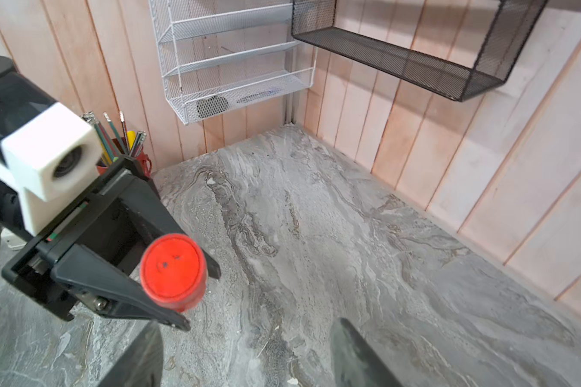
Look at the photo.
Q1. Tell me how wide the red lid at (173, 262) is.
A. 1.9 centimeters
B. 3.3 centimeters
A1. B

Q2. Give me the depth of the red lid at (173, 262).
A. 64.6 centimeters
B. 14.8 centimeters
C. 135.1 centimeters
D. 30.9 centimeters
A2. B

